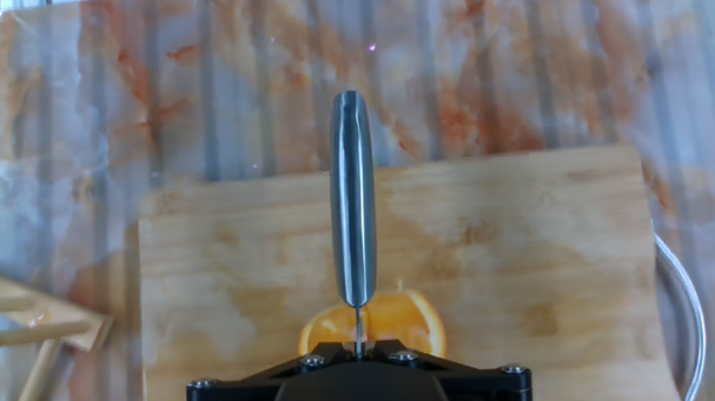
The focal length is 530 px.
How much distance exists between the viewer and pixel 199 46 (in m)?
0.391

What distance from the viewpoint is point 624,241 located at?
340mm

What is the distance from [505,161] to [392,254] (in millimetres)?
97

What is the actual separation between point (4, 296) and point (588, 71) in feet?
1.397

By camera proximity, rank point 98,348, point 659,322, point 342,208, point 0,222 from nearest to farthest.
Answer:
point 342,208, point 659,322, point 98,348, point 0,222

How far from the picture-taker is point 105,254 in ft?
1.210

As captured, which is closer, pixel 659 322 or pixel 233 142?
pixel 659 322

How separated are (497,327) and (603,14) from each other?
0.235 metres

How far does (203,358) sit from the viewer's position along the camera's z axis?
0.338 meters

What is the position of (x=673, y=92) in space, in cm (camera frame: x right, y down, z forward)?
(22.0, -7.6, 37.1)

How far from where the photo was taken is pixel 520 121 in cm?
37.2

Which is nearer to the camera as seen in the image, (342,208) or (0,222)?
(342,208)

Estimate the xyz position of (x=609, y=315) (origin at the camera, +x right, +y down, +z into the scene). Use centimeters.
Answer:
(15.8, 7.2, 33.3)

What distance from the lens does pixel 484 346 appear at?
1.090 ft

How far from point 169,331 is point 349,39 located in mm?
235

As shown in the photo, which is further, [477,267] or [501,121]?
[501,121]

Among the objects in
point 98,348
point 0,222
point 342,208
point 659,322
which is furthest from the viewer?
point 0,222

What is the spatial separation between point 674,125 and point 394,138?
0.194 metres

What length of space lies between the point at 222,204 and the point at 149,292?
0.073m

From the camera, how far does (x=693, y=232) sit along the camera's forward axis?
355 millimetres

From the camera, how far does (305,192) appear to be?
35.4 centimetres

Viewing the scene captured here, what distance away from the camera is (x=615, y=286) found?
335mm

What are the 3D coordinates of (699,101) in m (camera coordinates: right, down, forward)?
(0.238, -0.069, 0.369)
